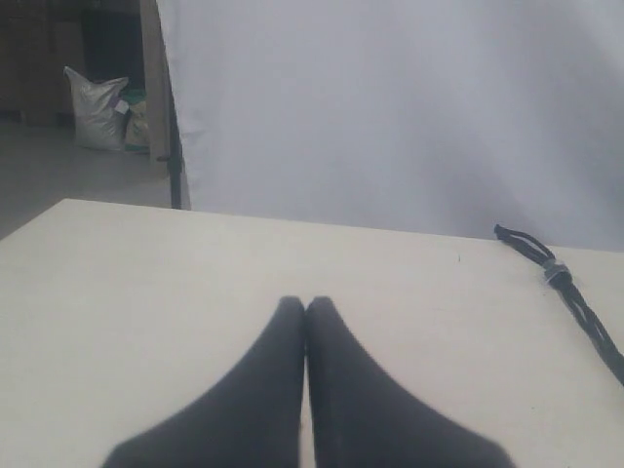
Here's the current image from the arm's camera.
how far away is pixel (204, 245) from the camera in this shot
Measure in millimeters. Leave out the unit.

594

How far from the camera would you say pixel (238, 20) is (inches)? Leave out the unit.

27.7

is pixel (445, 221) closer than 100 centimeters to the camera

yep

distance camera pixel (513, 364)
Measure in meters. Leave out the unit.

0.428

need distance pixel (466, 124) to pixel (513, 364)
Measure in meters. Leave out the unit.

0.436

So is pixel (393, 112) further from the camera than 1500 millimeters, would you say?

nope

